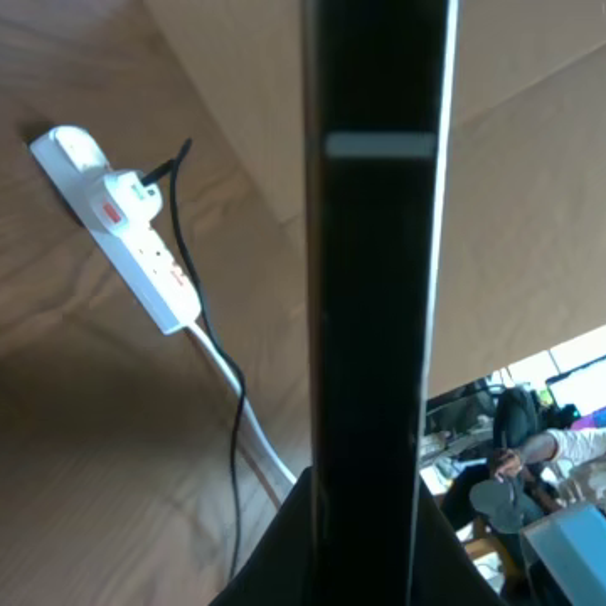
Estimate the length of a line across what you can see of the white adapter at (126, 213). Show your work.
True span ≈ 20.8 cm
Endpoints: (62, 127), (200, 314)
Span in the image = √((200 - 62)² + (314 - 127)²) = 232 px
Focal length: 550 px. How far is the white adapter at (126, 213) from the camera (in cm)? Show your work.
Depth = focal length × true span / span in the image = 550 × 20.8 / 232 = 49.3 cm
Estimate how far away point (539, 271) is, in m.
0.902
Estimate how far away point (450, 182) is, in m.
0.871
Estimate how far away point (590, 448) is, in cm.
204.7
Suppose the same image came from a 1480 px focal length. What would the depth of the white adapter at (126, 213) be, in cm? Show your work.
Depth = focal length × true span / span in the image = 1480 × 20.8 / 232 = 132.7 cm
